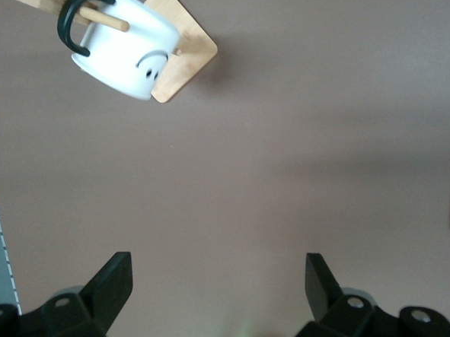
From the hand's current position, the cup at (123, 46) is to the left.
